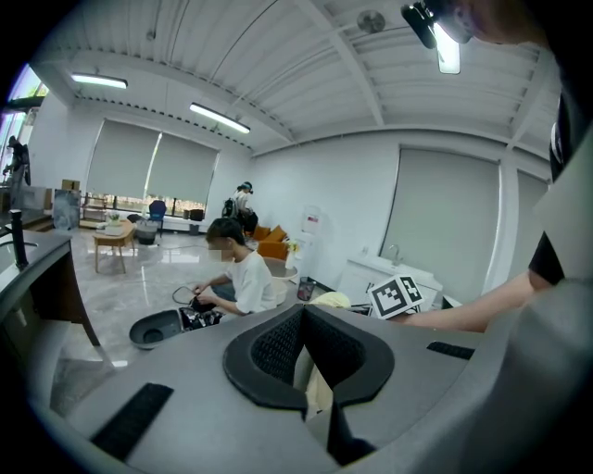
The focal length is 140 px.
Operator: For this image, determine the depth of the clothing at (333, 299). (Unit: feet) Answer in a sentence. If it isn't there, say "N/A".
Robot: The depth of the clothing at (333, 299) is 1.1 ft.
